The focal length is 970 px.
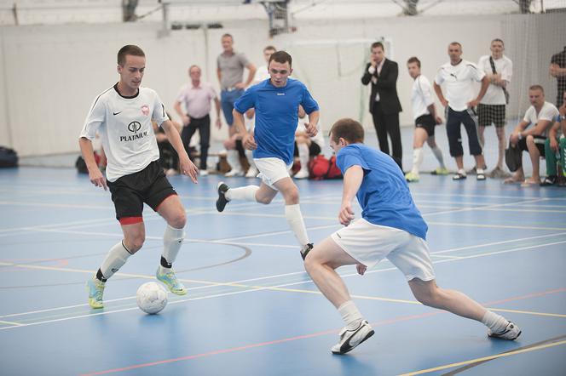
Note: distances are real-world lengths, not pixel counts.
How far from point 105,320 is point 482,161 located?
36.3ft

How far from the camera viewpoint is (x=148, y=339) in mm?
6656

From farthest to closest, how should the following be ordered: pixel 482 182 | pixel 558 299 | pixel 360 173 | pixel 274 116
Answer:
pixel 482 182 > pixel 274 116 > pixel 558 299 > pixel 360 173

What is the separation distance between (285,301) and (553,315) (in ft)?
6.87

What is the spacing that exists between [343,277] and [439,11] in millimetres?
27065

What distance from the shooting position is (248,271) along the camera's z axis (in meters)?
9.20

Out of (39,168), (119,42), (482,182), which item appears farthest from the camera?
(119,42)

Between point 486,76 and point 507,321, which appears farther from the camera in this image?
point 486,76

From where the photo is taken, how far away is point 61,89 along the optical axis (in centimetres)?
2894

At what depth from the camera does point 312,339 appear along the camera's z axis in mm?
6469

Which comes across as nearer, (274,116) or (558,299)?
(558,299)

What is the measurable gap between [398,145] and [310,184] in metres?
1.75

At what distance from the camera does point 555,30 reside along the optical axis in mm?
17734

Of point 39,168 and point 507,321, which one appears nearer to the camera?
point 507,321

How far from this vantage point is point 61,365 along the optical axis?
6.04 meters

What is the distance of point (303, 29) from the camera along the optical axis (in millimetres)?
29750

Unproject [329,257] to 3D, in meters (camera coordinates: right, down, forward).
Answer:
(0.29, 0.44, 6.14)

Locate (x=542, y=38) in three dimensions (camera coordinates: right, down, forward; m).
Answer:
(4.94, -2.85, 18.42)

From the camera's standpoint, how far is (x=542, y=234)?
1081 centimetres

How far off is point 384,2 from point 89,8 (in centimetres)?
998

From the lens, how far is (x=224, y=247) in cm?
1081

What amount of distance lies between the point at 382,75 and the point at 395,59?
1634cm

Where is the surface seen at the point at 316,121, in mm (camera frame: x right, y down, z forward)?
(358, -712, 10305)
